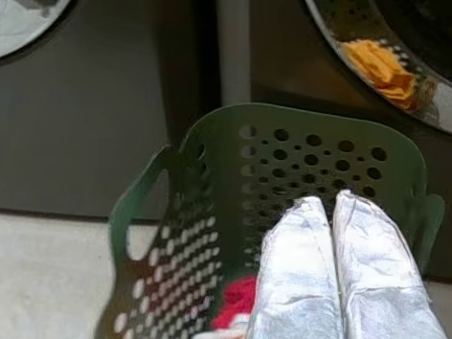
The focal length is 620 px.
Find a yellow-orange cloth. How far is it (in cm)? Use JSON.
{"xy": [372, 56], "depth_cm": 65.5}
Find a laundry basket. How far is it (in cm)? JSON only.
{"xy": [265, 154], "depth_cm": 77.8}
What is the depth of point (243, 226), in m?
0.862
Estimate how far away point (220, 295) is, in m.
0.891
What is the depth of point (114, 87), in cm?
78.1
